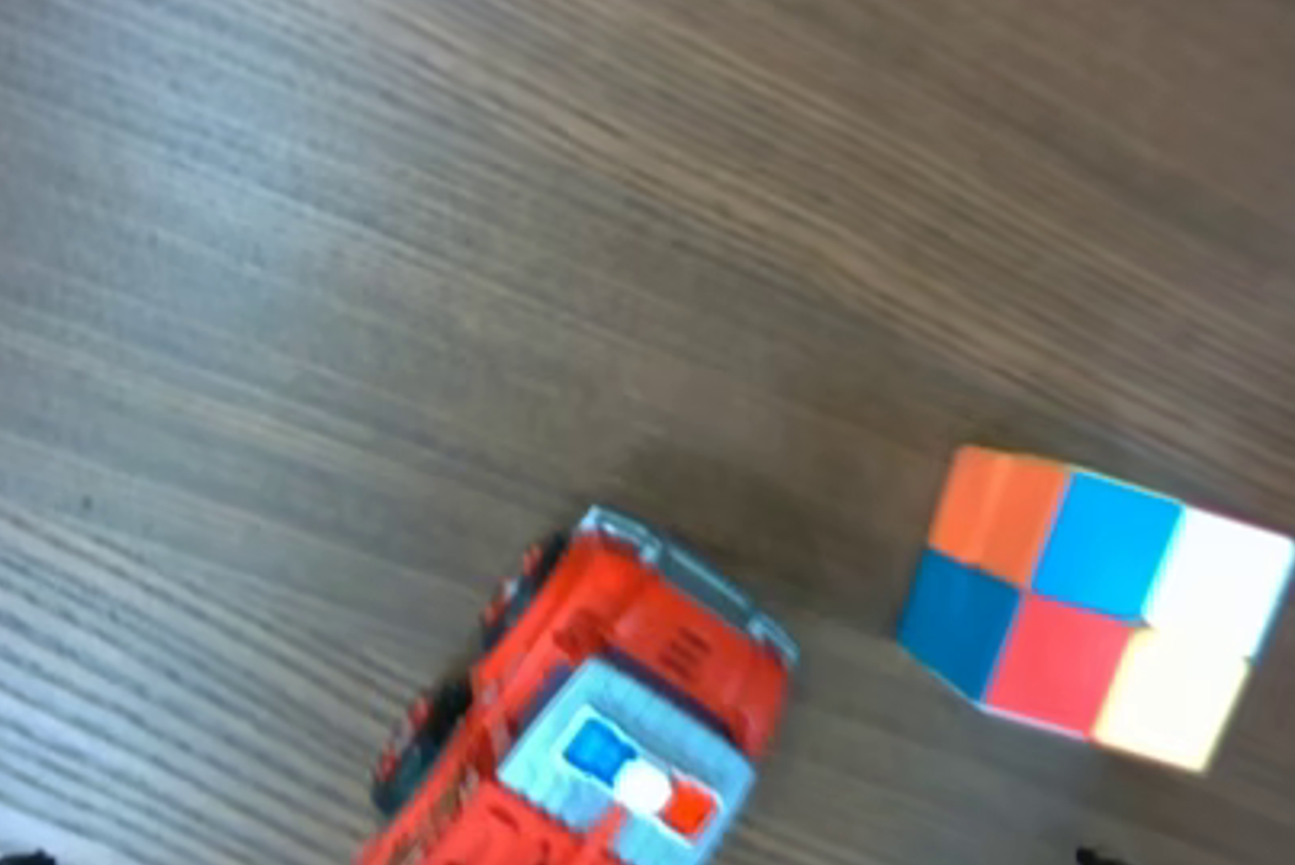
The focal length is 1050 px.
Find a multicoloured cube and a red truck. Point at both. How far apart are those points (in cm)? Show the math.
Multicoloured cube: pixel (1094, 590), depth ≈ 19.8 cm
Red truck: pixel (563, 773), depth ≈ 18.1 cm
Offset in the image plane ≈ 10.6 cm
Depth offset = 19.8 - 18.1 = 1.7 cm
Total distance = √(offset in the image plane² + depth offset²) = √(10.6² + 1.7²) = 10.7 cm
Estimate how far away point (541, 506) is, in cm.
24.3
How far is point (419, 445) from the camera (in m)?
0.239
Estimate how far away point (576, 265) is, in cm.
23.3
